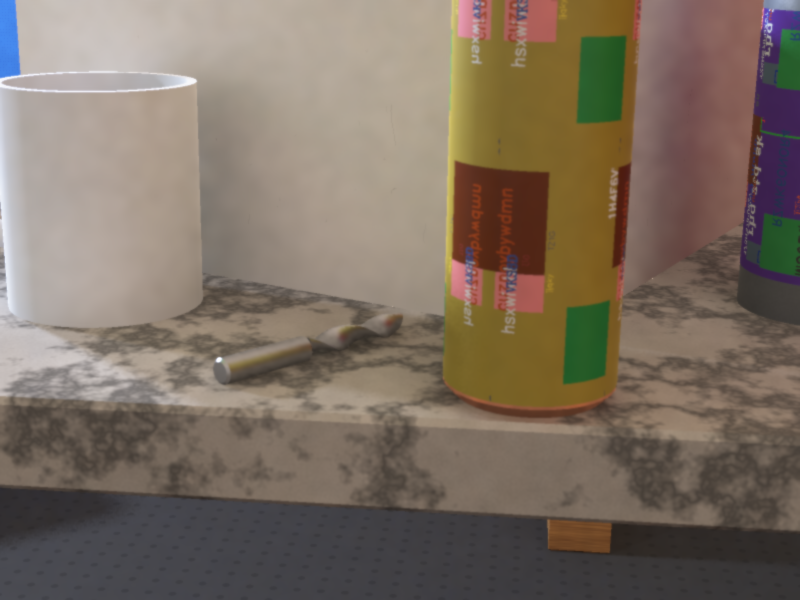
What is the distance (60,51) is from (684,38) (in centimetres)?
26.2

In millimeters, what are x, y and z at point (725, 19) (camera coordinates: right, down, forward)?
(145, -125, 553)

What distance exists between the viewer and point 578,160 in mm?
338

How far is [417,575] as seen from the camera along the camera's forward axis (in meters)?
1.97

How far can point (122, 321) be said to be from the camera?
44.3 centimetres

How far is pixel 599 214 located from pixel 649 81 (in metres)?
0.15

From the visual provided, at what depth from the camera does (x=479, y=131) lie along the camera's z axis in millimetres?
343

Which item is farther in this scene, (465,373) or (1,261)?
(1,261)

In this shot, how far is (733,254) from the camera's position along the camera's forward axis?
56.2cm

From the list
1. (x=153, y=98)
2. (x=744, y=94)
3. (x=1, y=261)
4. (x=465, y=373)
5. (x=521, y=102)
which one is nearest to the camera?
(x=521, y=102)

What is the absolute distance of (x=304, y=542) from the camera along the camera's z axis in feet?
6.81

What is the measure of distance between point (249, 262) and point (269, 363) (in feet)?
0.39

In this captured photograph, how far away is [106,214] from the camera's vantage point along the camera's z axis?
431mm

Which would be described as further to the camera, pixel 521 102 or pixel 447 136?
pixel 447 136

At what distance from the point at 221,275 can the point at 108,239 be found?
85 millimetres

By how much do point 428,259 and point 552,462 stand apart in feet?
0.40

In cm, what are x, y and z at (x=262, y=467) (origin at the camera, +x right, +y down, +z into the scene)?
(-4.1, 5.0, 36.8)

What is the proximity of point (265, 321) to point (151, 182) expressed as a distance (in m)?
0.06

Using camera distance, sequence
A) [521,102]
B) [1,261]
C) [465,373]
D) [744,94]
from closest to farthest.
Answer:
[521,102]
[465,373]
[1,261]
[744,94]

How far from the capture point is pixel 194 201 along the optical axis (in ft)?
1.50

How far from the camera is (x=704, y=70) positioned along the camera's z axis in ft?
1.76

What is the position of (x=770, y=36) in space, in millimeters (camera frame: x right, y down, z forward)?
(134, -95, 448)

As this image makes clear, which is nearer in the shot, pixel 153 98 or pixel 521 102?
pixel 521 102
